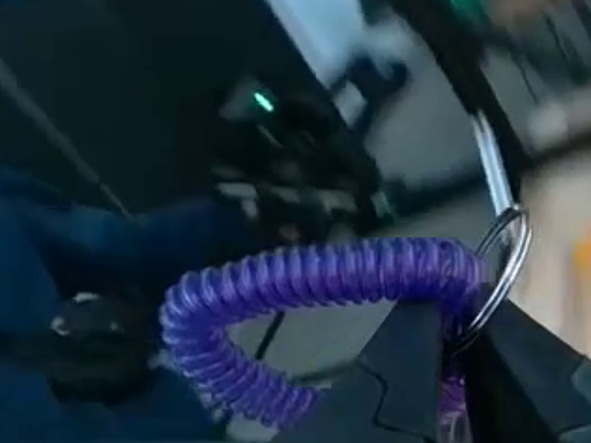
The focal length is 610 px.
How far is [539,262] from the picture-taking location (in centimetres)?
63.8

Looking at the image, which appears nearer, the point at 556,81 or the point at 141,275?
the point at 556,81

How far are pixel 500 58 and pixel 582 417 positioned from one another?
0.724 meters

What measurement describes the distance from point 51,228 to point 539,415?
796 millimetres

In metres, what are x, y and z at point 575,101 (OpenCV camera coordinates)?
(0.373, -0.161, 0.762)

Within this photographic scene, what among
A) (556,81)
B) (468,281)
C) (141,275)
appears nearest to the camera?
(468,281)

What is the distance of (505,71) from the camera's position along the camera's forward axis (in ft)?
2.361

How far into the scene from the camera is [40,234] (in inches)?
30.97

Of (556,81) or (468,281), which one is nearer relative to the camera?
(468,281)

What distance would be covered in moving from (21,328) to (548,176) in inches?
25.42

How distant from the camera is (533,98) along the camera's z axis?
2.386ft

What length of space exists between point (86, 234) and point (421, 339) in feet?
2.576

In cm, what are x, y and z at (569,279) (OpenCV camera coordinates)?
(28.0, 6.0, 58.7)

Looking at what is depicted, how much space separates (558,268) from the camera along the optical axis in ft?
2.004

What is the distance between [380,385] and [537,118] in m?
0.785

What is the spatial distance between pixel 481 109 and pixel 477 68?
5.2 centimetres

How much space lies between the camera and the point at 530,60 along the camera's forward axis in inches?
27.50

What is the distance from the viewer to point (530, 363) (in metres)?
0.071

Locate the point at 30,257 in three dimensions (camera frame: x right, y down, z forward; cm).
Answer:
(-28.9, 3.9, 74.0)

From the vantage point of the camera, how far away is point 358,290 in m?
0.101

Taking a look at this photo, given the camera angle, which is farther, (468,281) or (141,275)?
(141,275)

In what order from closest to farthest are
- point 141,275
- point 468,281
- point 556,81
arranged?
1. point 468,281
2. point 556,81
3. point 141,275

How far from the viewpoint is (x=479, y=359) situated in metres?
0.086
